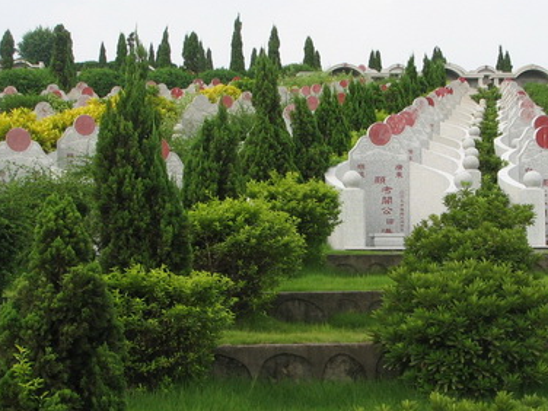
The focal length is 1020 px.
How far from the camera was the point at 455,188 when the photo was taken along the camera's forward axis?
13419 millimetres

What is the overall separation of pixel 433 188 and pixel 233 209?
648 centimetres

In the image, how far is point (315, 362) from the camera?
6948 mm

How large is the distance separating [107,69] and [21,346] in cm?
4320

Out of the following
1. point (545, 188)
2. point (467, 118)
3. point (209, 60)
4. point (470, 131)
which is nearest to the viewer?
point (545, 188)

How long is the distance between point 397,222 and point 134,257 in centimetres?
516

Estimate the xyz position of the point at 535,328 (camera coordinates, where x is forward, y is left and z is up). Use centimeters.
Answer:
(661, -171, -81)

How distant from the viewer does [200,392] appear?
6524 millimetres

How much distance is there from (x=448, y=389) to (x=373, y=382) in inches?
23.2

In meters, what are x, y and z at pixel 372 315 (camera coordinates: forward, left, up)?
(7.16, -0.69, -0.77)

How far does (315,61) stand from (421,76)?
94.2 feet

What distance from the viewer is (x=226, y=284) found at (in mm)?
7308

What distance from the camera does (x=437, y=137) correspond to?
70.4 feet

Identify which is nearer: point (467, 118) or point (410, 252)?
point (410, 252)

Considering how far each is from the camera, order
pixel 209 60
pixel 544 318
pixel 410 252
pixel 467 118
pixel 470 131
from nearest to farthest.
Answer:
pixel 544 318, pixel 410 252, pixel 470 131, pixel 467 118, pixel 209 60

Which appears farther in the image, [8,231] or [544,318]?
[8,231]

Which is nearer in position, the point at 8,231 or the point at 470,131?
the point at 8,231

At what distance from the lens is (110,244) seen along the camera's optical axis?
24.3 ft

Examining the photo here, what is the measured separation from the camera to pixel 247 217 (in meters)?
8.24

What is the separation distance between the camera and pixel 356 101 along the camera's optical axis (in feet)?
72.1

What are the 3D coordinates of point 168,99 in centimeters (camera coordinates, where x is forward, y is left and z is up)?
(2467, 250, 252)

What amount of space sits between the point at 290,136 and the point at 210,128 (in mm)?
3055

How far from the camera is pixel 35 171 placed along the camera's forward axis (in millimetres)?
9795
